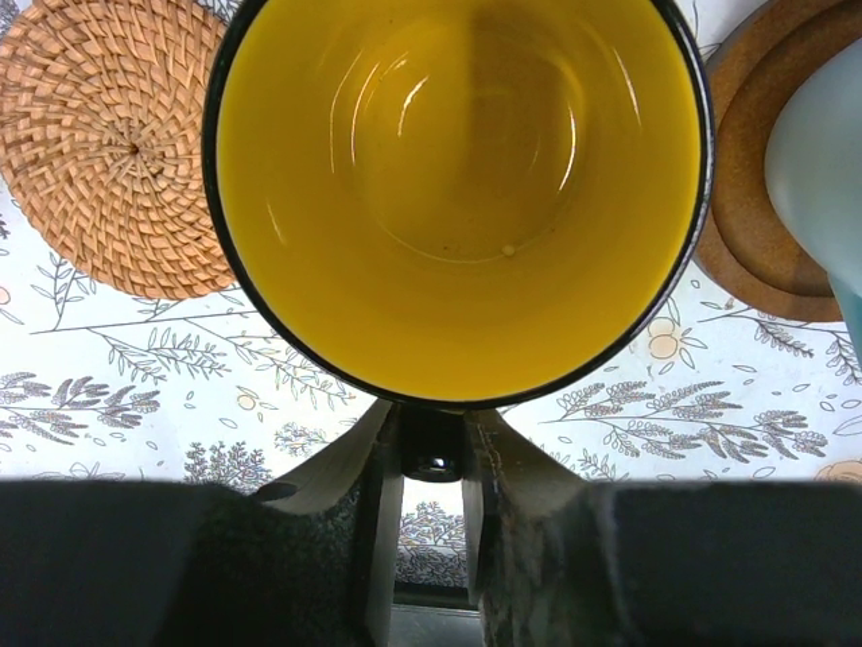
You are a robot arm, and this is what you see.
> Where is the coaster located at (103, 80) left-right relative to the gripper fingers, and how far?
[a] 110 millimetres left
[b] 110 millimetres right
[a]
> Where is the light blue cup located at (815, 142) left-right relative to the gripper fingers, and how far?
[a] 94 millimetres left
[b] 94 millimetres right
[b]
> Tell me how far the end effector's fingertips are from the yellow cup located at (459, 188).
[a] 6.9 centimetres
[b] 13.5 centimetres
[a]
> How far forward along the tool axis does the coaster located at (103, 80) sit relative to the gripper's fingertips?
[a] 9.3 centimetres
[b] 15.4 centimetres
[a]
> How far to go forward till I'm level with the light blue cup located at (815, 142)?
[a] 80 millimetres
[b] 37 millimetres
[b]
